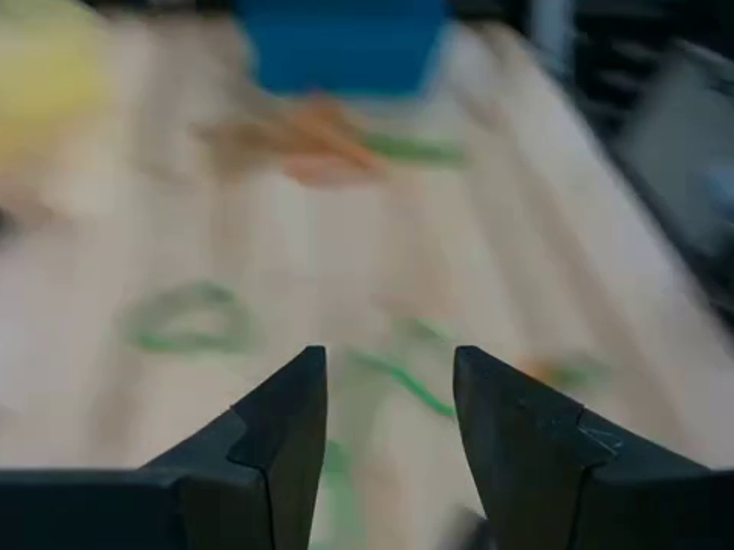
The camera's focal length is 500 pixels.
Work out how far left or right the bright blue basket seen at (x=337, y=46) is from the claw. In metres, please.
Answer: left by 0.020 m
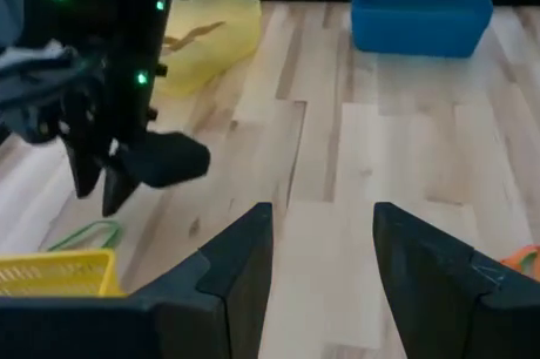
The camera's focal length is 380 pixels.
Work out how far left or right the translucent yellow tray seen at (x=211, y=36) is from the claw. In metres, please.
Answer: left by 0.114 m
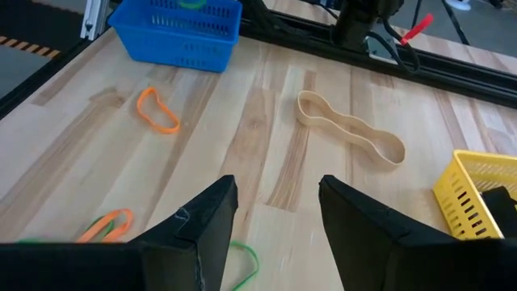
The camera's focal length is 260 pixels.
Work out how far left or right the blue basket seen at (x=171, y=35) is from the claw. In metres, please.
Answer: left by 0.114 m
